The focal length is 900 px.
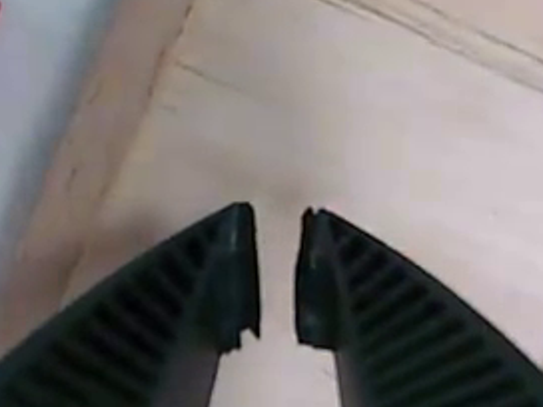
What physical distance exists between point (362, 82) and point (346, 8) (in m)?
0.011

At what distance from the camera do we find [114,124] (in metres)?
0.133

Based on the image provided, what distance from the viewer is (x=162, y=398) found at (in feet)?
0.315

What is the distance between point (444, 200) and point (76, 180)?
5.4 cm

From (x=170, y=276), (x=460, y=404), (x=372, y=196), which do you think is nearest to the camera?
(x=460, y=404)

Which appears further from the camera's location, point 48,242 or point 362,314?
point 48,242

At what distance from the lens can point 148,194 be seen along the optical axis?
13.4 cm

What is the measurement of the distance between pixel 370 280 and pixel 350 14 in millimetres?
42

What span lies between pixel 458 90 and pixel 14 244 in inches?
2.76

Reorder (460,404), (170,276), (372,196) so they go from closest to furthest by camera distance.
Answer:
(460,404)
(170,276)
(372,196)

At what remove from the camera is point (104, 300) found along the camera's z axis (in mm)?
107

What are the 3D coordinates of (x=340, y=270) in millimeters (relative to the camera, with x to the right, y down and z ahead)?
(9, 8, 114)

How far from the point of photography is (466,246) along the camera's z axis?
0.135 meters

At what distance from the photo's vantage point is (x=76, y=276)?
0.448 ft

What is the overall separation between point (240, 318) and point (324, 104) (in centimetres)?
3.4

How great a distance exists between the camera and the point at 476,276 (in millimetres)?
136

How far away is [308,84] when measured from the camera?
0.432 feet

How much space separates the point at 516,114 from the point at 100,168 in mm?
62

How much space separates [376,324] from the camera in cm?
10.4

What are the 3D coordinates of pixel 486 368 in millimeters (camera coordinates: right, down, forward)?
(23, 17, 96)

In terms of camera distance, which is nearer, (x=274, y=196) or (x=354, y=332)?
(x=354, y=332)

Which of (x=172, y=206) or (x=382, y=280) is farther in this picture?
(x=172, y=206)

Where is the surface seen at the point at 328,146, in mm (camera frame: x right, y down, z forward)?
(8, -8, 133)
